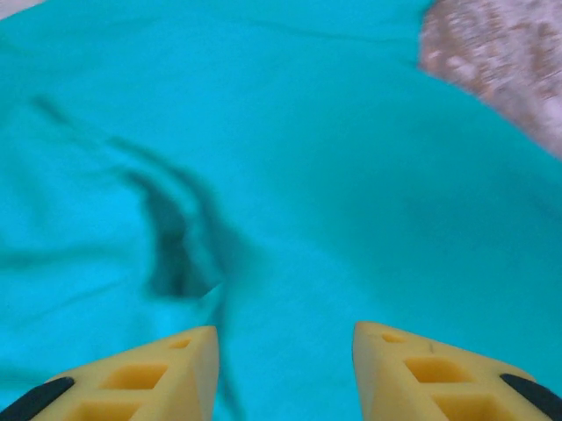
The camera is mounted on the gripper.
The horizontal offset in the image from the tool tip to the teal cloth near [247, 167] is 19mm to the left.
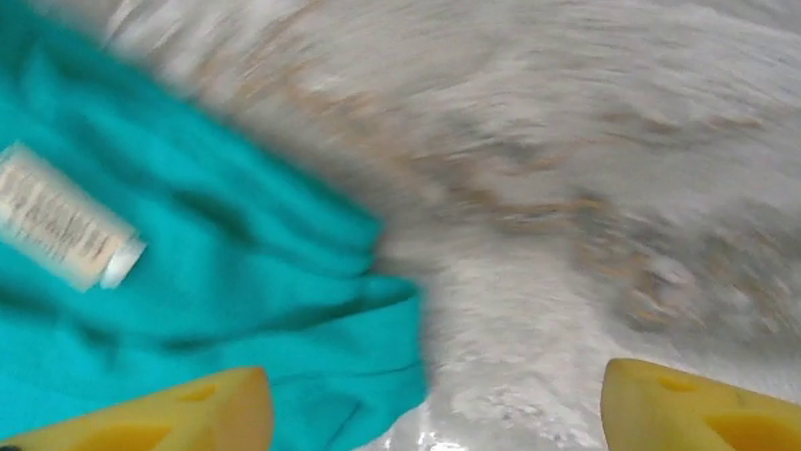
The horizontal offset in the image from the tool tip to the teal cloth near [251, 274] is 50mm to the left.
